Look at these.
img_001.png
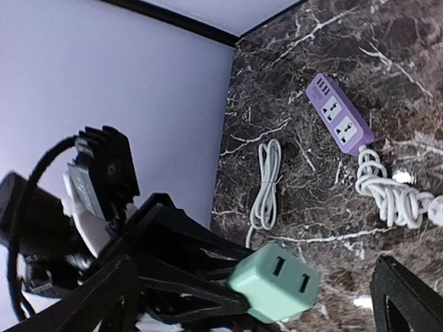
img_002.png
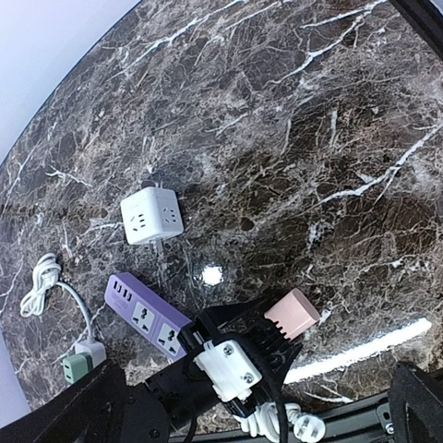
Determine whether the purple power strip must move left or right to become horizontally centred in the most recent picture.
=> Right.
